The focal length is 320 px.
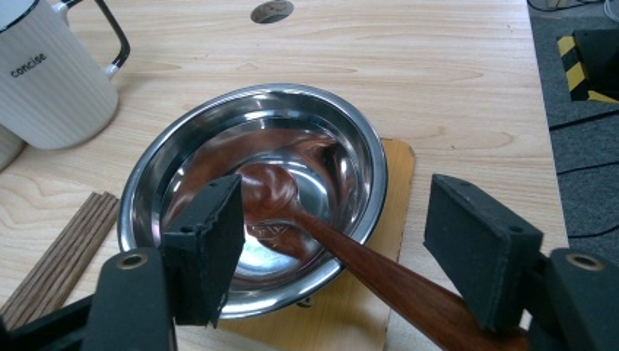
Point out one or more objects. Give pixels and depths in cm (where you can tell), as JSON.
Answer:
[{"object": "steel bowl", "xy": [218, 132], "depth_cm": 20.2}, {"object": "wooden spoon", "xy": [380, 275]}]

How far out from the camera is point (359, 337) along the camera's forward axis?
0.151 metres

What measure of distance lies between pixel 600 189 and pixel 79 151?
1.068m

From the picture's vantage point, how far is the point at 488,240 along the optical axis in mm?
71

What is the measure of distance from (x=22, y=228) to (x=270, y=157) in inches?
7.57

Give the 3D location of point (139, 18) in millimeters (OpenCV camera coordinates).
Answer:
(-215, -200, 400)

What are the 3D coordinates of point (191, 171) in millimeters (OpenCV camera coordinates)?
(-72, -2, 195)

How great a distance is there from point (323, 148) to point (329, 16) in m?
0.201

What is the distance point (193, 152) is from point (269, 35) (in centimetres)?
18.3

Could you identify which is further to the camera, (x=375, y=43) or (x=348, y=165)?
(x=375, y=43)

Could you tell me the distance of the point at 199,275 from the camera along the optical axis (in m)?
0.070

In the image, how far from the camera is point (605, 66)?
96.9cm

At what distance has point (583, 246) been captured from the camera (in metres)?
0.725

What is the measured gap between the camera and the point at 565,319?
2.10 inches

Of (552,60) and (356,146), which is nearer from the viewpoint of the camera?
(356,146)

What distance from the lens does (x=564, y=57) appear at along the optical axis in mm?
1055

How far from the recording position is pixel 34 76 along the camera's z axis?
22.3cm

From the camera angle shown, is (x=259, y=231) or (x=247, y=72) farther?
(x=247, y=72)
